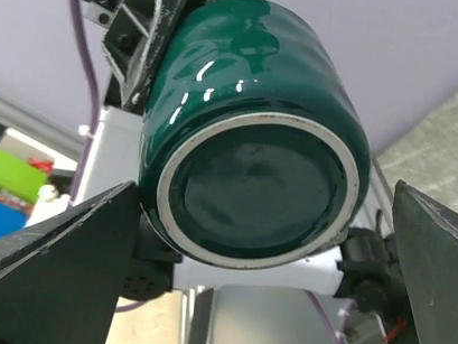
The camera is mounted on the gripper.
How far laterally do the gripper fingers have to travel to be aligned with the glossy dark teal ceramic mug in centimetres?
left 0.2 centimetres
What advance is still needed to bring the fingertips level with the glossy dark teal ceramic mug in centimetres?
0.7 centimetres
